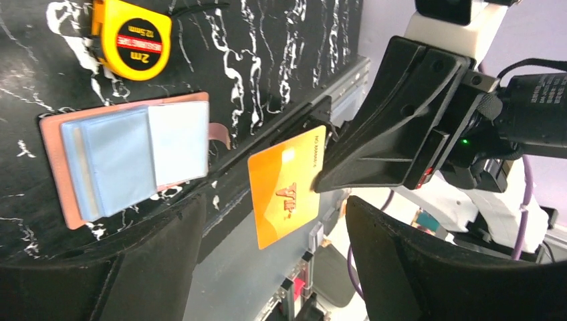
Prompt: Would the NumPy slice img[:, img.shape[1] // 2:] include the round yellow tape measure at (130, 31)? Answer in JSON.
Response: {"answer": "no"}

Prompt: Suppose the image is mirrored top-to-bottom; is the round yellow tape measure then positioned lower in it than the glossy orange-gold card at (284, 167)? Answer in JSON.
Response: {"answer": "yes"}

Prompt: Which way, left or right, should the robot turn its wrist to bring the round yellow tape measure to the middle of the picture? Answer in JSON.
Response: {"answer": "left"}

